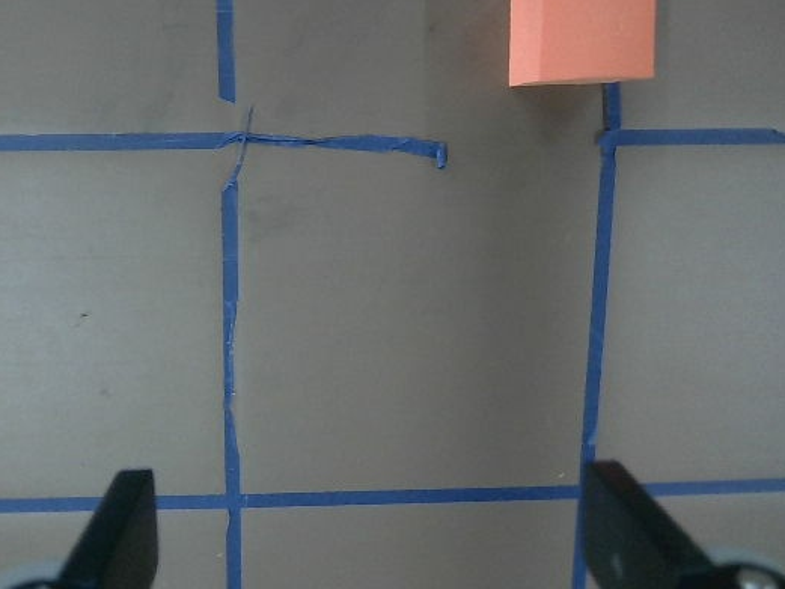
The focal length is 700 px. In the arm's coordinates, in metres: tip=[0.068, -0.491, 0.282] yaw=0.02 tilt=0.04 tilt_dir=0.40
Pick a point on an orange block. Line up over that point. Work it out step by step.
Orange block: at (583, 24)
Going straight down, the gripper lands at: (317, 282)
Gap right in the image ≈ 0.140 m
Gap up in the image ≈ 0.143 m
Image right, in the arm's axes = (cos(yaw), sin(yaw)) = (cos(0.02), sin(0.02)) = (1.000, 0.020)
Image up, in the arm's axes = (-sin(yaw), cos(yaw)) = (-0.020, 1.000)
Move = gap right × image right + gap up × image up = 0.140 × (1.000, 0.020) + 0.143 × (-0.020, 1.000) = (0.137, 0.146) m
New position = tip + move = (0.068, -0.491) + (0.137, 0.146) = (0.205, -0.345) m
Distance to move = √(0.137² + 0.146²) = 0.200 m
Already lined up (within 0.02 m)? 0.200 ≥ 0.02, so no
